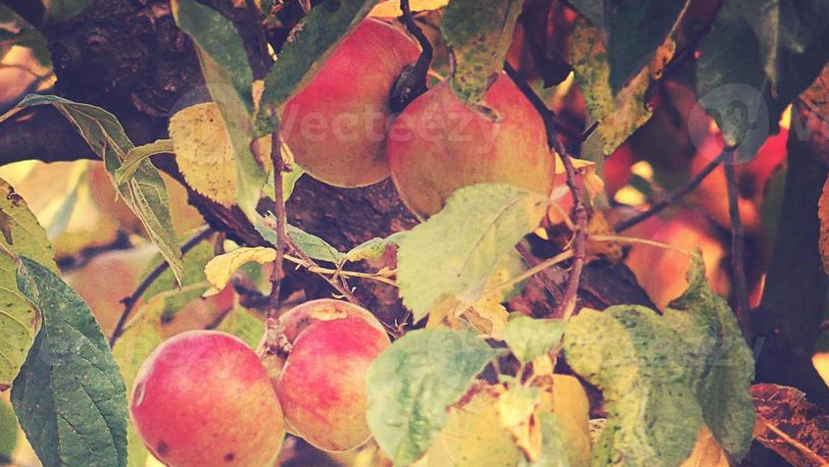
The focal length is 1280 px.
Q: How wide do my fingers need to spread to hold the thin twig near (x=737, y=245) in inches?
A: 0.2 in.
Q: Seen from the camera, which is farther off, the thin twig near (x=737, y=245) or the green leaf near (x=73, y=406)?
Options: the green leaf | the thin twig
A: the thin twig
